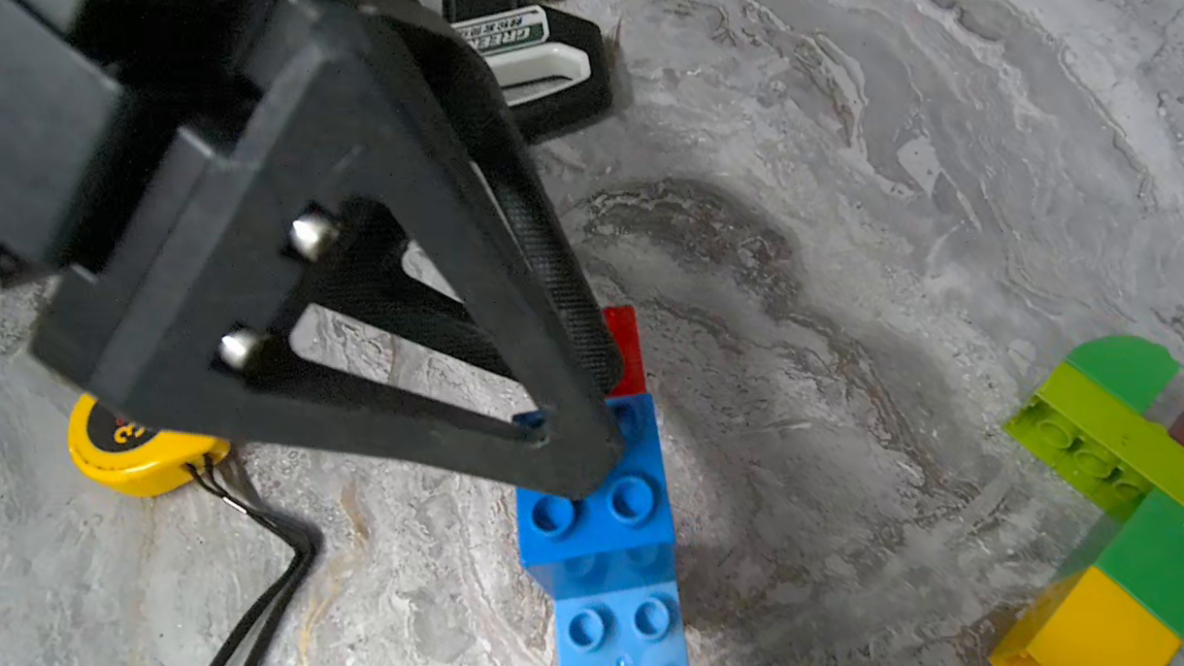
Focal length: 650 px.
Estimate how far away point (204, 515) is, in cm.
28.4
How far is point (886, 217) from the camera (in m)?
0.32
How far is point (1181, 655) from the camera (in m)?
0.24
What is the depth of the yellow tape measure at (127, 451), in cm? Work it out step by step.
Real size ≈ 5.2 cm
Endpoints: (67, 431), (190, 472)
Size in the image = √((190 - 67)² + (472 - 431)²) = 130 px
Distance = focal length · real size / size in the image = 650 · 5.2 / 130 = 26.0 cm
